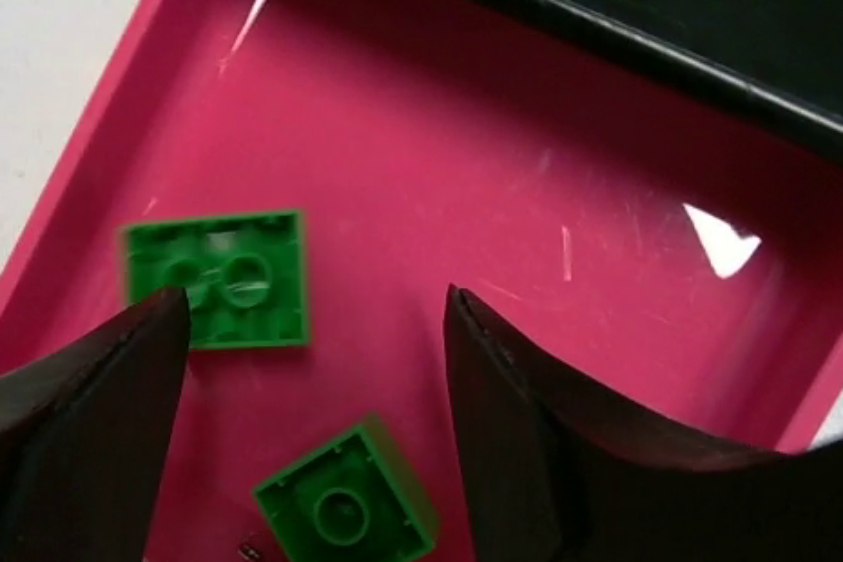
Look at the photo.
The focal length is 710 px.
<question>To get my fingers lined up with the small green square brick near 350,513, which way and how far do I move sideways?</question>
<answer>0.8 cm right</answer>
<question>How far from the tips of my gripper is the dark green studded plastic brick near 238,265?</question>
<answer>~3.1 cm</answer>
<question>depth of the small green square brick near 350,513</question>
<answer>~16.3 cm</answer>
